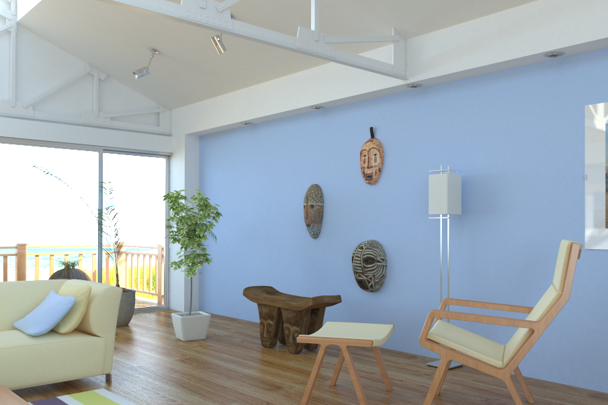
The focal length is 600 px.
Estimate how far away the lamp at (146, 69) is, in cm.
613.0
